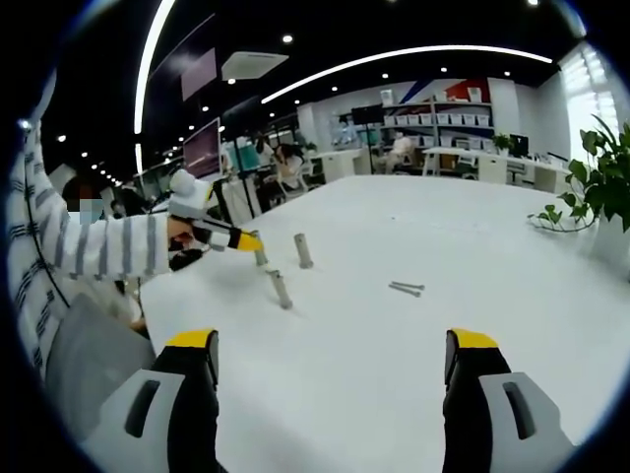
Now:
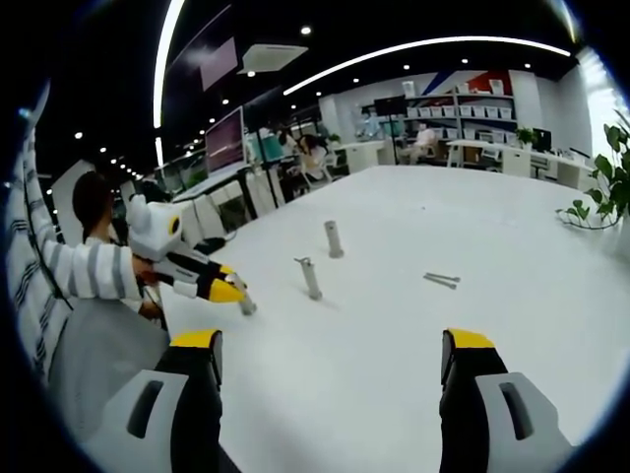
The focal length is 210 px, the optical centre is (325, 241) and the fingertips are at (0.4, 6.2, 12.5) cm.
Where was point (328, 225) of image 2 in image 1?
[297, 237]
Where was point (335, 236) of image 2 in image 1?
[304, 249]
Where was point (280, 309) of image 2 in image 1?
[251, 319]
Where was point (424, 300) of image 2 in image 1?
[391, 308]
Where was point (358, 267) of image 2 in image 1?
[328, 277]
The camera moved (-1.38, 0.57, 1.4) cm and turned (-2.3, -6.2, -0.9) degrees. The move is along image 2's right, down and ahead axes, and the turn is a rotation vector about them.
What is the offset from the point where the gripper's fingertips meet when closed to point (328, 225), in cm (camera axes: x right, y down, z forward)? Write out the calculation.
Same point in image 1: (297, 237)
Lens distortion: small
Corrected for the turn = (297, 237) rotated by (2.3, 6.2, 0.9) degrees = (320, 228)
Parallax in x = 320 − 328 = -8 px, too small to triangulate
Depth ≈ 34.9 cm
Right of the camera = (x − centre x) × depth ÷ focal length = (328 − 325) × 34.9 ÷ 210 = 0.5 cm
Down from the camera = (y − centre y) × depth ÷ focal length = (225 − 241) × 34.9 ÷ 210 = -2.7 cm
From the fingertips = (right, down, depth) − fingertips = (0.5, -2.7, 34.9) − (0.4, 6.2, 12.5) = (0.1, -8.9, 22.4) cm
Between the fingers? no
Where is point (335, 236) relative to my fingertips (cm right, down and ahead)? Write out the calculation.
Same point in image 1: (304, 249)
Lens distortion: small
Corrected for the turn = (304, 249) rotated by (2.3, 6.2, 0.9) degrees = (327, 240)
Parallax in x = 327 − 335 = -8 px, too small to triangulate
Depth ≈ 36.0 cm
Right of the camera ≈ 1.7 cm
Down from the camera ≈ -0.7 cm
From the fingertips = (right, down, depth) − fingertips = (1.7, -0.7, 36.0) − (0.4, 6.2, 12.5) = (1.3, -6.9, 23.5) cm
Between the fingers? no
